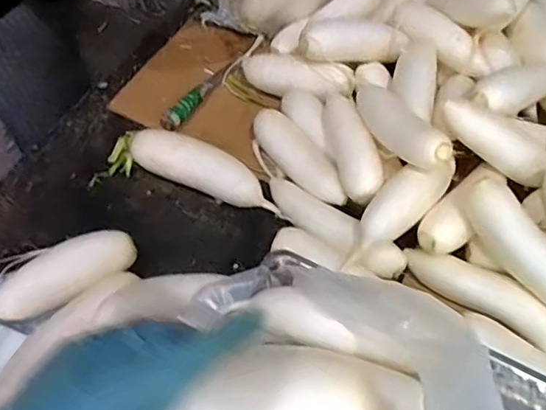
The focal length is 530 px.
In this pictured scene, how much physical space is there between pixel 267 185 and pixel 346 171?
11.3 centimetres

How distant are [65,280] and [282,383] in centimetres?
40.2

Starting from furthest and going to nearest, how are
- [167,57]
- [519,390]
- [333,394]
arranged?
[167,57], [519,390], [333,394]

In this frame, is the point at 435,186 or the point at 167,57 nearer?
the point at 435,186

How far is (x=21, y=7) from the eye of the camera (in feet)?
2.658

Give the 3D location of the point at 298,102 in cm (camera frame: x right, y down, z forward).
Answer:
(3.6, -14.5, 75.0)

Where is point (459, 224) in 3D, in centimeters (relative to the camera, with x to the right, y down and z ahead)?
(21.5, 2.3, 60.6)

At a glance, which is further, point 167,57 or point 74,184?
point 167,57

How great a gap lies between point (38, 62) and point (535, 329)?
0.839 metres

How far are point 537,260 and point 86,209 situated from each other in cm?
55.9

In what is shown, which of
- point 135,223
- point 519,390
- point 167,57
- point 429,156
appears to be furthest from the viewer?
point 167,57

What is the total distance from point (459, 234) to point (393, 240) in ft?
0.245

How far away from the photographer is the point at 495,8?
2.206 ft

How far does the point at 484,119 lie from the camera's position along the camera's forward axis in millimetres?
616

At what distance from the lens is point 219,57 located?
859 millimetres

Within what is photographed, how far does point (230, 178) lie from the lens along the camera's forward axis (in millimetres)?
686

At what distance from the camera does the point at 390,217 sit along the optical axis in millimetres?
594

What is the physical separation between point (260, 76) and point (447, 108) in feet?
0.987

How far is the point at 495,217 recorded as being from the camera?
58.3 cm

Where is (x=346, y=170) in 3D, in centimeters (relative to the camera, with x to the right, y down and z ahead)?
(9.2, -4.3, 65.6)

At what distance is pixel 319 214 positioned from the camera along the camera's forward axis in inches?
25.46

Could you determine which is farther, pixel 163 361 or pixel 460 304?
pixel 460 304

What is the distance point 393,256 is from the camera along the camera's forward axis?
2.008 feet
